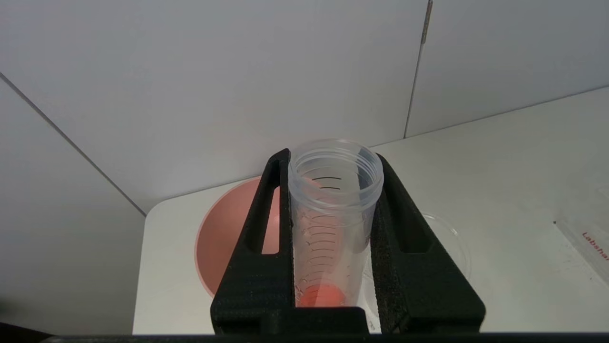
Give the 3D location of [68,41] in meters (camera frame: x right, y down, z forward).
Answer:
(-0.196, -0.107, 0.256)

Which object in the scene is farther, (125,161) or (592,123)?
(592,123)

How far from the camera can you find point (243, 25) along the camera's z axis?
11.03 inches

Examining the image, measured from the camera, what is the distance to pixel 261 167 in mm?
436

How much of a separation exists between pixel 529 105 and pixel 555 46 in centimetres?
10.0

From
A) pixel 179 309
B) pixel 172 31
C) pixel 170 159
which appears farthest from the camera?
pixel 170 159

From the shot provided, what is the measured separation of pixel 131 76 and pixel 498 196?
0.435 meters

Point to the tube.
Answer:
(333,228)

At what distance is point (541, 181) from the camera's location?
1.256 ft

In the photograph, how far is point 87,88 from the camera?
0.290 meters

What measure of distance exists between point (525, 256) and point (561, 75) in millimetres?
271

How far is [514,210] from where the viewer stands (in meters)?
0.366

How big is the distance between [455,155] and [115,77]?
1.374ft

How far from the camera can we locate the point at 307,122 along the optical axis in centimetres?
39.0

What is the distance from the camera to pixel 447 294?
65mm

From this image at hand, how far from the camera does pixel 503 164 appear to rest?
1.331ft

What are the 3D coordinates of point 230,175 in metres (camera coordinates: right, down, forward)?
(-0.101, 0.009, 0.433)

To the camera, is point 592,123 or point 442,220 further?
point 592,123
